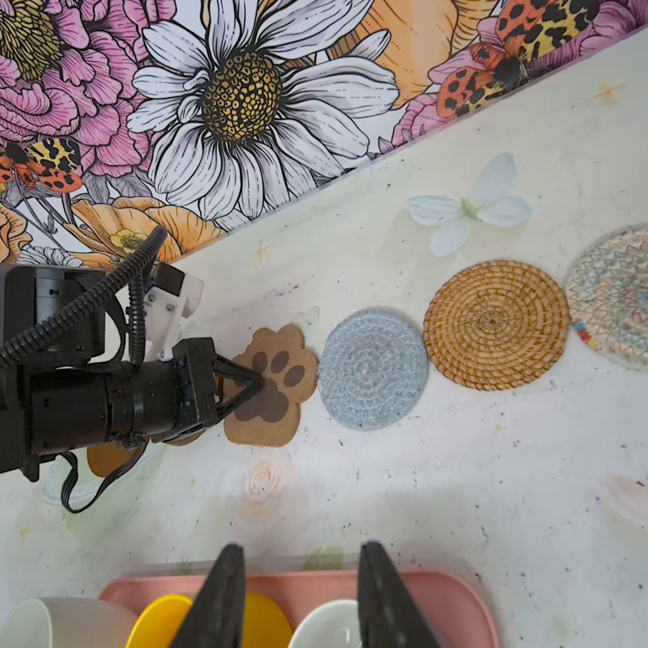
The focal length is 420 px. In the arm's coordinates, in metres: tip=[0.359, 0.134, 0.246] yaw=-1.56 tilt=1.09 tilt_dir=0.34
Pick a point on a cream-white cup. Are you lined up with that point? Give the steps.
Cream-white cup: pixel (61, 637)
Spot straight below the gripper: (488, 581)
Offset right in the picture ≈ -0.288 m
Offset up in the picture ≈ -0.031 m
Picture right, in the arm's axes = (cos(yaw), sin(yaw)) = (cos(-1.56), sin(-1.56)) = (0.011, -1.000)
Picture up, in the arm's axes = (-sin(yaw), cos(yaw)) = (1.000, 0.011)
Move = offset right × picture right + offset up × picture up = -0.288 × (0.011, -1.000) + (-0.031) × (1.000, 0.011) = (-0.034, 0.288) m
New position = tip + move = (0.359, 0.134) + (-0.034, 0.288) = (0.325, 0.422) m
Length of the move = √((-0.034)² + 0.288²) = 0.290 m
Lined up (within 0.02 m)? 0.290 ≥ 0.02, so no
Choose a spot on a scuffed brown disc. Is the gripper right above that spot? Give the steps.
Scuffed brown disc: pixel (495, 323)
Spot straight below the gripper: (488, 581)
Offset right in the picture ≈ 0.043 m
Offset up in the picture ≈ 0.168 m
Picture right, in the arm's axes = (cos(yaw), sin(yaw)) = (cos(-1.56), sin(-1.56)) = (0.011, -1.000)
Picture up, in the arm's axes = (-sin(yaw), cos(yaw)) = (1.000, 0.011)
Move = offset right × picture right + offset up × picture up = 0.043 × (0.011, -1.000) + 0.168 × (1.000, 0.011) = (0.168, -0.041) m
New position = tip + move = (0.359, 0.134) + (0.168, -0.041) = (0.527, 0.093) m
Length of the move = √(0.168² + (-0.041)²) = 0.173 m
Lined up (within 0.02 m)? 0.173 ≥ 0.02, so no
